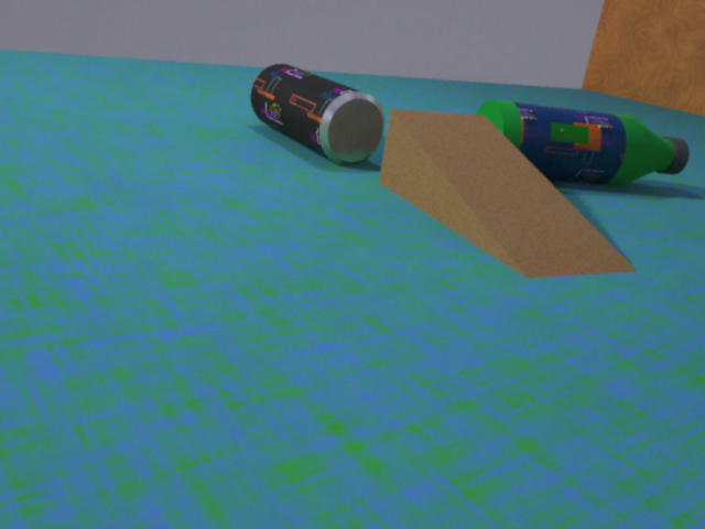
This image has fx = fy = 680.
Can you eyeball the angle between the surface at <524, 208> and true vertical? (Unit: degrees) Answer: Around 73°
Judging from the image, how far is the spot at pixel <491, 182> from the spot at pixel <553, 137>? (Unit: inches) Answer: Around 5.2 inches
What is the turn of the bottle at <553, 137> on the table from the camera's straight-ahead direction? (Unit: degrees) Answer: Around 73°
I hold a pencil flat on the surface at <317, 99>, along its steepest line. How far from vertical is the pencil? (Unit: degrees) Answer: Around 38°
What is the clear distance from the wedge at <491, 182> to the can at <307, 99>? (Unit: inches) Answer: Around 1.5 inches
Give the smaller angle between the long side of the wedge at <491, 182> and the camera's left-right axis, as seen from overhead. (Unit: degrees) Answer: Around 65°
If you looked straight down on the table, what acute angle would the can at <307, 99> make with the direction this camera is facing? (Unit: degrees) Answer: Around 33°
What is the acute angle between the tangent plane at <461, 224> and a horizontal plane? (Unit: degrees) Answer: Around 90°
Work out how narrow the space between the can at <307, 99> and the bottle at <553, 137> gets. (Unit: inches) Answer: Around 3.2 inches
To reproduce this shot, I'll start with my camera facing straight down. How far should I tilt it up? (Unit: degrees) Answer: Around 69°
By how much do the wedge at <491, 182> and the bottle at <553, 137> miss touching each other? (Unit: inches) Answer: Around 0.9 inches
